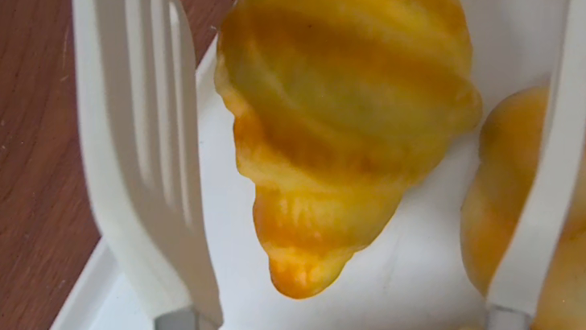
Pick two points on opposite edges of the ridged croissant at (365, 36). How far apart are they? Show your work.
True span ≈ 7.2 cm
Opposite edges: (218, 51), (466, 26)
Span in pixels = √((466 - 218)² + (51 - 26)²) = 249 px
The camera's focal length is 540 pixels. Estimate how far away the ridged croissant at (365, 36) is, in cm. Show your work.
Distance from the camera = focal length × true span / span in pixels = 540 × 7.2 / 249 = 15.6 cm
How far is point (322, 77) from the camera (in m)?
0.144
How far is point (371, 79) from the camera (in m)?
0.144
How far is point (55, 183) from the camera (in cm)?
19.8
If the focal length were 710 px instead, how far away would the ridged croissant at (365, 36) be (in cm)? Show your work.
Distance from the camera = focal length × true span / span in pixels = 710 × 7.2 / 249 = 20.5 cm
